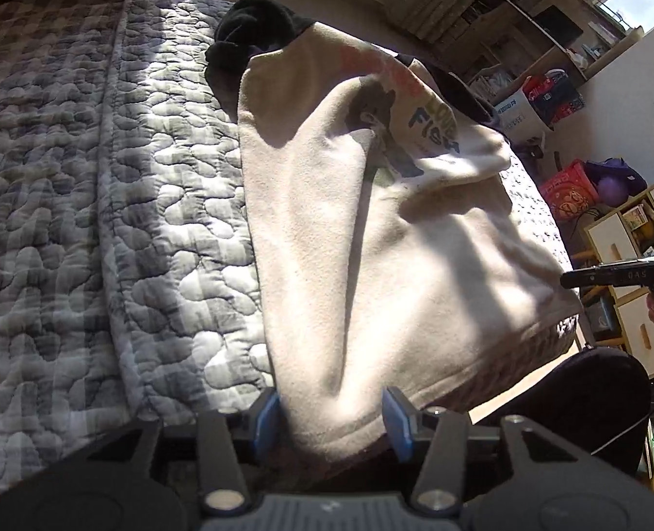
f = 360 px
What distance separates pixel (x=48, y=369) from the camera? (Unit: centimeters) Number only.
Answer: 12.5
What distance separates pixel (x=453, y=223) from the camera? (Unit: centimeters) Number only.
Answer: 31.4
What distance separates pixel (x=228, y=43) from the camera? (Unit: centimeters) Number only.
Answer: 24.5
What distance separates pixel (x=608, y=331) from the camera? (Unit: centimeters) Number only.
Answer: 137.4
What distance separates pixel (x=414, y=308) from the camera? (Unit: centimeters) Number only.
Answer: 22.5
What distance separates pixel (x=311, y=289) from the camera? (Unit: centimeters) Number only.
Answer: 18.9
